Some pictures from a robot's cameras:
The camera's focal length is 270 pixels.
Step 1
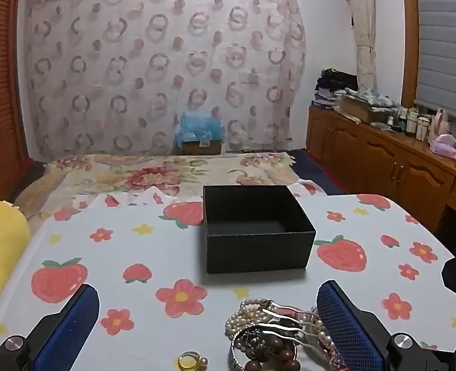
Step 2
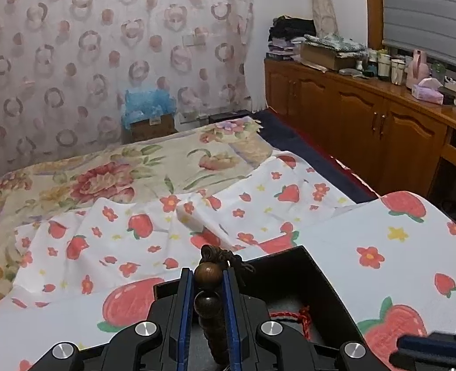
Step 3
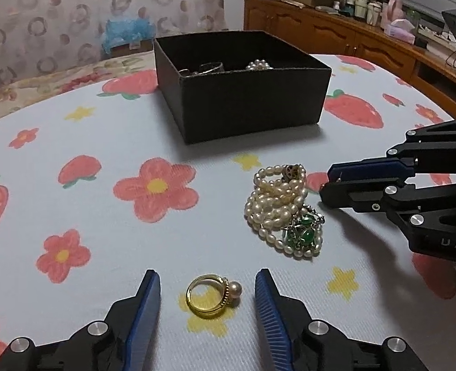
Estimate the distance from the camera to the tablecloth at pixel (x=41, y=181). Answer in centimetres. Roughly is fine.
~17 cm

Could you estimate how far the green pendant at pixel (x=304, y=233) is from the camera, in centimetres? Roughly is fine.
~14 cm

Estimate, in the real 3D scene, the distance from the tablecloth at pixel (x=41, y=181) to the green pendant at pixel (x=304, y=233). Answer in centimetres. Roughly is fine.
~19 cm

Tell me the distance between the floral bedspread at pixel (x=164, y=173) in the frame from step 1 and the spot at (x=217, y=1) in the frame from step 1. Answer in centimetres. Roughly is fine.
~153 cm

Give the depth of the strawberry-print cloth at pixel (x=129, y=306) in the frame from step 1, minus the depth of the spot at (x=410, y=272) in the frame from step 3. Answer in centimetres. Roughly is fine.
12 cm

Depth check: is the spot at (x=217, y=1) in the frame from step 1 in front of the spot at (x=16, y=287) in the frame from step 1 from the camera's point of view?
No

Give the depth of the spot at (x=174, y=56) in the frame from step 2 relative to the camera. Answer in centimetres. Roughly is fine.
~179 cm

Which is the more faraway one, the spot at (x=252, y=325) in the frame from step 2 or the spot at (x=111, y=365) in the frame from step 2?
The spot at (x=252, y=325) in the frame from step 2

